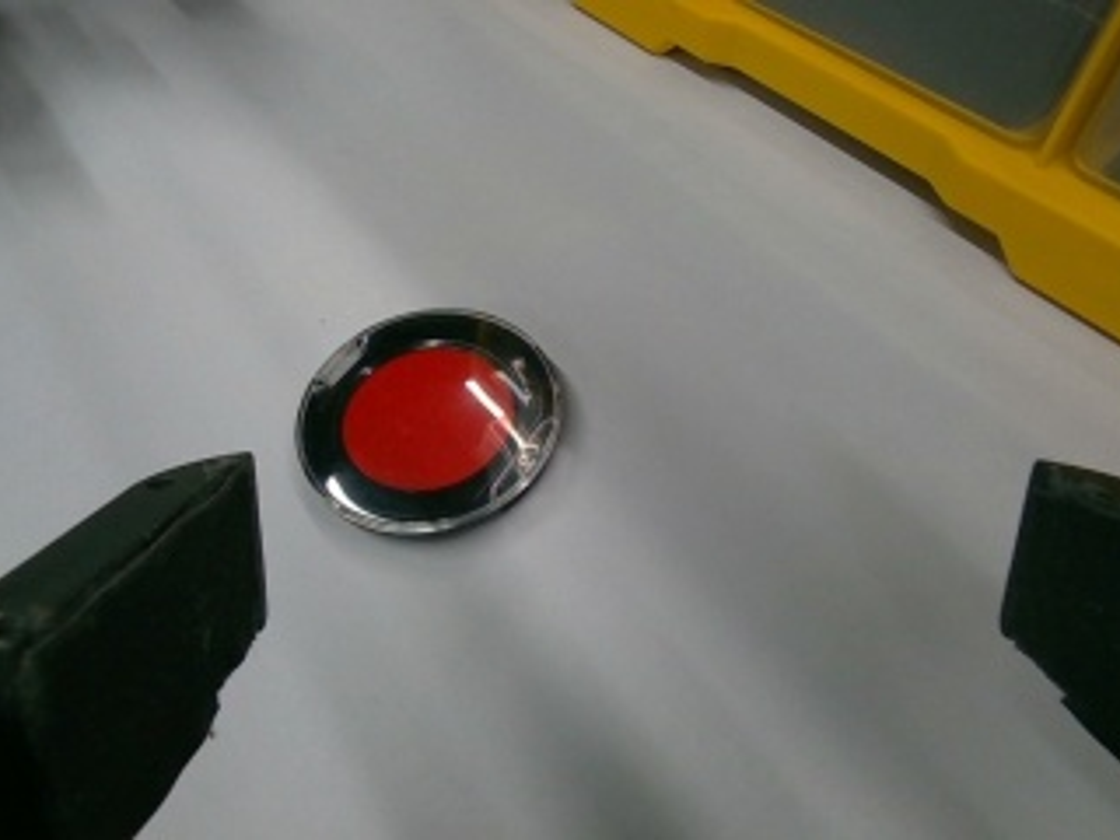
Q1. The compact at pixel 428,411 less wide than 83 millimetres?
A1. yes

Q2. What distance is the compact at pixel 428,411 from the camera at?
A2. 177 millimetres

